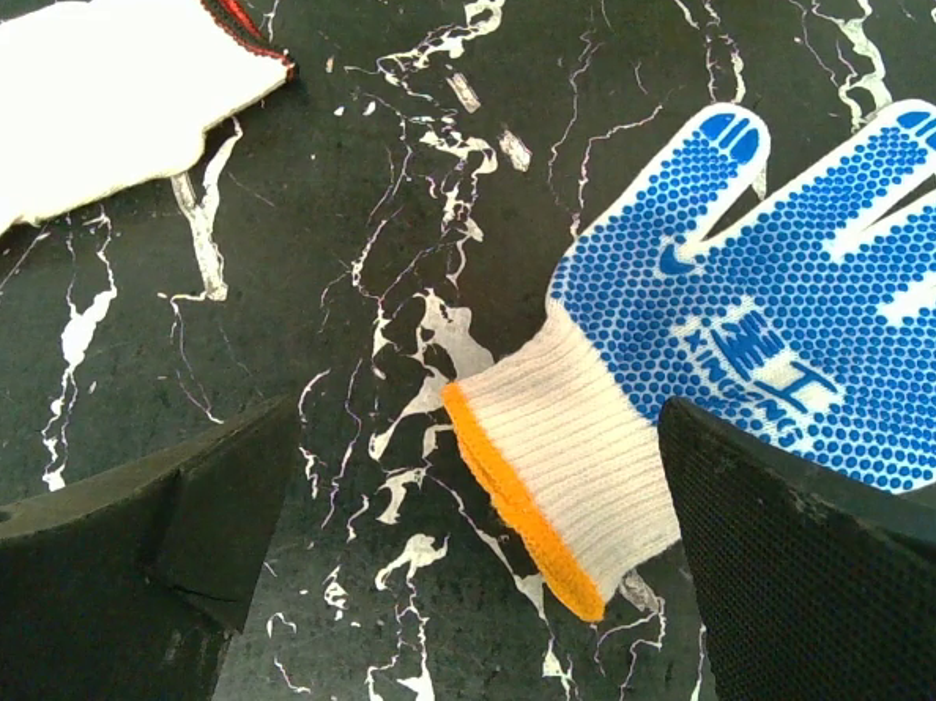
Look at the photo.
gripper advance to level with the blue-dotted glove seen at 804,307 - 5 centimeters
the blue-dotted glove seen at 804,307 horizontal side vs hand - right
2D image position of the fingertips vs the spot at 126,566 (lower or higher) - higher
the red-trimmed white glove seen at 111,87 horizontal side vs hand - left
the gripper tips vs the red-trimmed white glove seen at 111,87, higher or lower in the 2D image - lower
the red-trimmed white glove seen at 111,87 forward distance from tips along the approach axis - 13 centimeters
